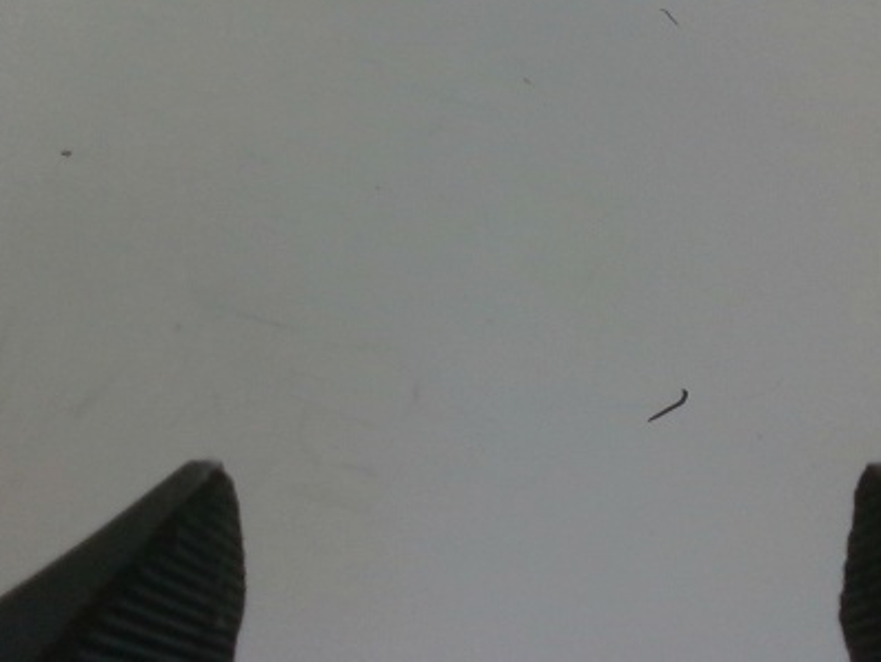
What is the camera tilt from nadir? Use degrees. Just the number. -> 45
